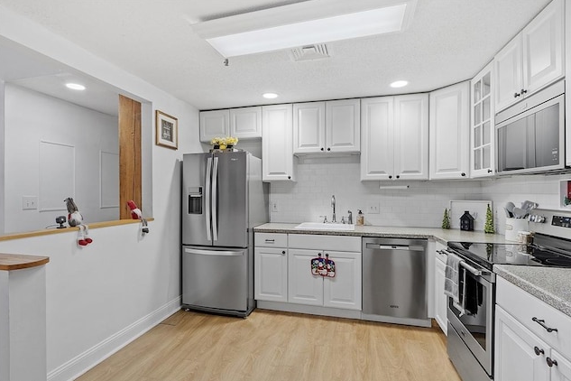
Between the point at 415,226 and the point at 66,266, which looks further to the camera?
the point at 415,226

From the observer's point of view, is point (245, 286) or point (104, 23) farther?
point (245, 286)

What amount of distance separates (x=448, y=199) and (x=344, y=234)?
52.2 inches

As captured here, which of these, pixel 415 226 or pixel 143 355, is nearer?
pixel 143 355

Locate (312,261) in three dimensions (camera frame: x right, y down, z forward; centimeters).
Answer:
(28, 74, 315)

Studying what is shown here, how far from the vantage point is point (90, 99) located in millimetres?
3598

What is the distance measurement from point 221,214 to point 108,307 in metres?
1.27

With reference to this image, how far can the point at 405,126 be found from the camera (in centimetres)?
324

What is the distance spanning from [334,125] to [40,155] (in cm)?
333

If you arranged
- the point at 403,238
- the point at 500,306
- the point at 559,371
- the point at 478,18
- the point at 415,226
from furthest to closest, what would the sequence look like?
the point at 415,226, the point at 403,238, the point at 478,18, the point at 500,306, the point at 559,371

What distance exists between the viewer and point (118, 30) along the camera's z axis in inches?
77.5

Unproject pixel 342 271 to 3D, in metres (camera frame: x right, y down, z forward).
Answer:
(0.58, 0.82, 3.09)

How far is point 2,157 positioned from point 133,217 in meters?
1.26

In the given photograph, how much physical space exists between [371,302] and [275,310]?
1.04m

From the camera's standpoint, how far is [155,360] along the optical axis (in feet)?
7.73

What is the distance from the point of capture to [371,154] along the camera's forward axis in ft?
10.9

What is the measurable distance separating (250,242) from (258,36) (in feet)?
6.67

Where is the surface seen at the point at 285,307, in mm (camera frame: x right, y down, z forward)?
(0, 1279, 3309)

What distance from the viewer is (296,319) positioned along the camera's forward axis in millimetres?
3137

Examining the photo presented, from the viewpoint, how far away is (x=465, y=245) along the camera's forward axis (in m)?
2.16

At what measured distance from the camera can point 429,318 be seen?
9.48 ft

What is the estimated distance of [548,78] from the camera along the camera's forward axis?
166cm

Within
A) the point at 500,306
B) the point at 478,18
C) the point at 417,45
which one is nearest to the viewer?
the point at 500,306
